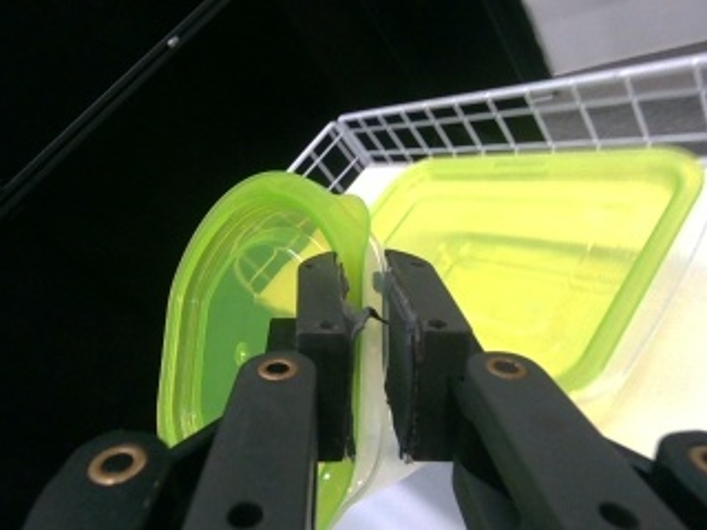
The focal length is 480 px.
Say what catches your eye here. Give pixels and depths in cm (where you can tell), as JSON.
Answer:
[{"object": "white wire basket", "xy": [471, 115]}, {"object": "round translucent green lid", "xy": [233, 299]}, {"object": "rectangular green lid", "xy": [524, 246], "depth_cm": 20.3}]

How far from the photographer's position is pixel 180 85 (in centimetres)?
111.5

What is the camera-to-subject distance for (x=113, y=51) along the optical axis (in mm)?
1022

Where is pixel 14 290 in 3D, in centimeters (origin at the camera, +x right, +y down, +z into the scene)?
(-73.4, 5.5, 97.8)

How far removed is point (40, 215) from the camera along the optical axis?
38.63 inches

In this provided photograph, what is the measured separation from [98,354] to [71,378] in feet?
0.258

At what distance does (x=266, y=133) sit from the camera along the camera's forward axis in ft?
4.260

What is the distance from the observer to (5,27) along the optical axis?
898 millimetres

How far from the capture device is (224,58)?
46.17 inches

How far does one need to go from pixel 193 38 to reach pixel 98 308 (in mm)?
682

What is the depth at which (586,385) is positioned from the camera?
0.136m

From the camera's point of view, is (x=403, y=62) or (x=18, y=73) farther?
(x=403, y=62)

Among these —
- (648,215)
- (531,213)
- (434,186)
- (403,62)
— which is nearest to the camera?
(648,215)

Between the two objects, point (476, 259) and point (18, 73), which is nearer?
point (476, 259)

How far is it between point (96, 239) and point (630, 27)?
1.695 m

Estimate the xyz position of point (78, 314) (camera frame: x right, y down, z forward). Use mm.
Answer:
(-646, 117, 1075)

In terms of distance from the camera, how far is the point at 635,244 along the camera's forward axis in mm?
166

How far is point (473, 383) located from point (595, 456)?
1.8cm
